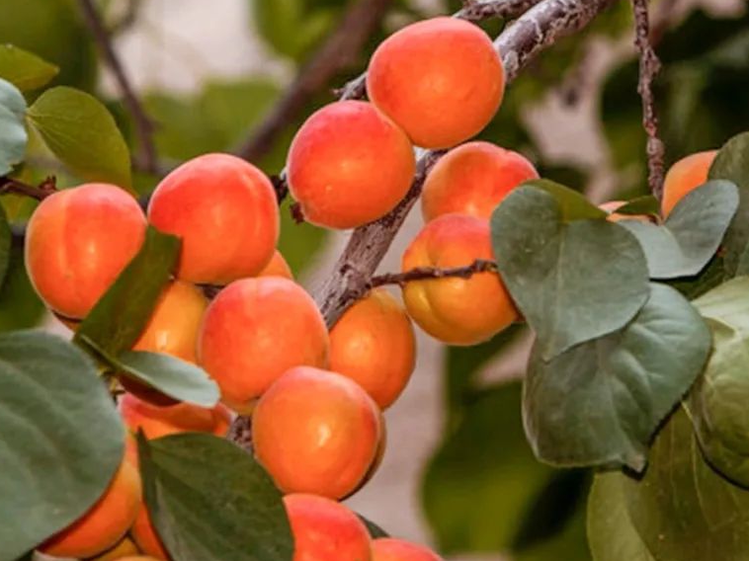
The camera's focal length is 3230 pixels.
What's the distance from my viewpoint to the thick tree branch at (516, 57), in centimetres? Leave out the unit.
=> 94.9
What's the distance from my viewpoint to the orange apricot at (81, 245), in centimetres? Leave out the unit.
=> 89.3
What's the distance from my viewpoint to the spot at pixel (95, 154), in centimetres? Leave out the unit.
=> 93.9
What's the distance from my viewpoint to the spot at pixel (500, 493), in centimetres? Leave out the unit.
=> 168.8
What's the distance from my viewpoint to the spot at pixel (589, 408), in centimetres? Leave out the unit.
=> 86.1
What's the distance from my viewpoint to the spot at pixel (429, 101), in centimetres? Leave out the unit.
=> 92.0
